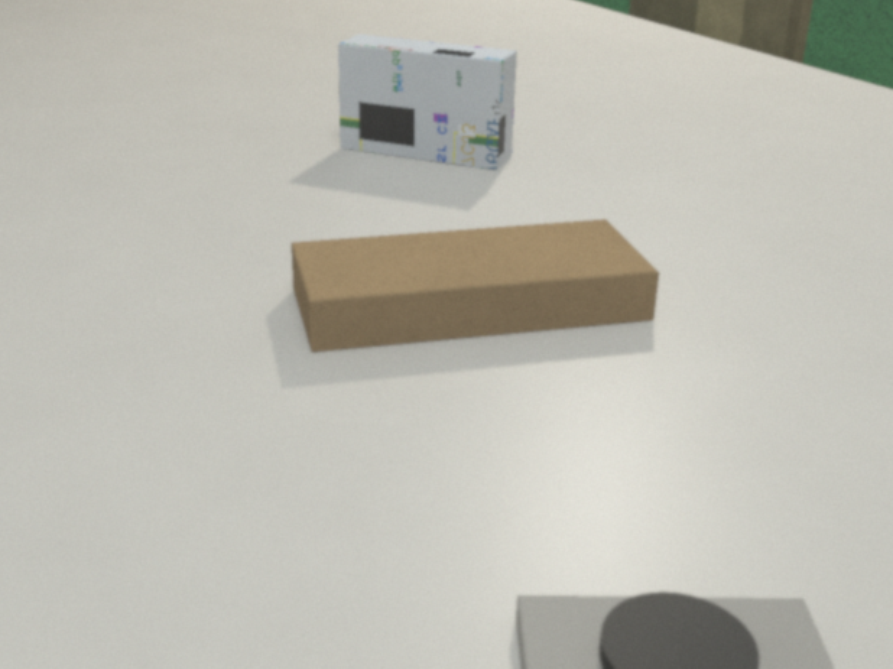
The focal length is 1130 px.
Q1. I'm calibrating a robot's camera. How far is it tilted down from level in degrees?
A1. 27

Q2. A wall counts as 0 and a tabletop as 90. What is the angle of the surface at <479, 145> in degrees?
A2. 0

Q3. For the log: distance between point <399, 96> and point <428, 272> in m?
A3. 0.236

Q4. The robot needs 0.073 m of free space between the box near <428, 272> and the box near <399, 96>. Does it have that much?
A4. yes

